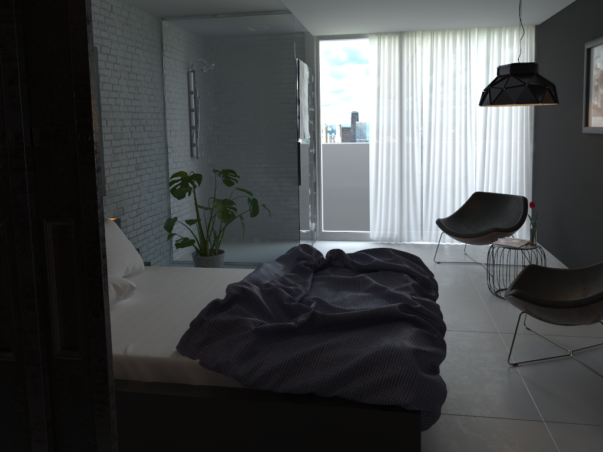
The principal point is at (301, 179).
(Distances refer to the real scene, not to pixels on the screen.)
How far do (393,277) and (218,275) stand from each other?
4.07 feet

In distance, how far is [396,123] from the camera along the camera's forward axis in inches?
242

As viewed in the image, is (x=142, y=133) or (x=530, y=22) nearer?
(x=142, y=133)

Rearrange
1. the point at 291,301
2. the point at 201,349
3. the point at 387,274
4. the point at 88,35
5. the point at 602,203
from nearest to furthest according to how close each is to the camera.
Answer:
the point at 88,35 → the point at 201,349 → the point at 291,301 → the point at 387,274 → the point at 602,203

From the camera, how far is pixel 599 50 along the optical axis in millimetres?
3989

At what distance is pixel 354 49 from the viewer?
6.24 metres

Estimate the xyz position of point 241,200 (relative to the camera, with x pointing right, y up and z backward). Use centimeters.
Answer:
(-62, -22, -537)

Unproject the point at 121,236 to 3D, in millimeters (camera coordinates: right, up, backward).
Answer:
(-1226, -386, -3544)

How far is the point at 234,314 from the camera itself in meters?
2.42

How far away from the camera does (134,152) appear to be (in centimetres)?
478

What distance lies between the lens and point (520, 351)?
327cm

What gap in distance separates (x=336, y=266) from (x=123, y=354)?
1423 millimetres

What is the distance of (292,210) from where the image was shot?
17.4ft

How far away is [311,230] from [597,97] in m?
3.24

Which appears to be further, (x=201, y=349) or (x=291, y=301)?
(x=291, y=301)

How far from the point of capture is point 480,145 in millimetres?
6033

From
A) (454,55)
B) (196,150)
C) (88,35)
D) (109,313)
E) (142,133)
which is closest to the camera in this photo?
(88,35)

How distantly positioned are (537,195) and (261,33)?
11.3 feet

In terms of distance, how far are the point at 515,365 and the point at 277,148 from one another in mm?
2997

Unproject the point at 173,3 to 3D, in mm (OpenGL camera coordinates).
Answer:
(-1149, 1583, -4666)

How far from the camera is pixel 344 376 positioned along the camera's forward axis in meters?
2.10

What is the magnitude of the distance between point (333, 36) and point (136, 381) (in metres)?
4.83

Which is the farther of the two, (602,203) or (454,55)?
(454,55)
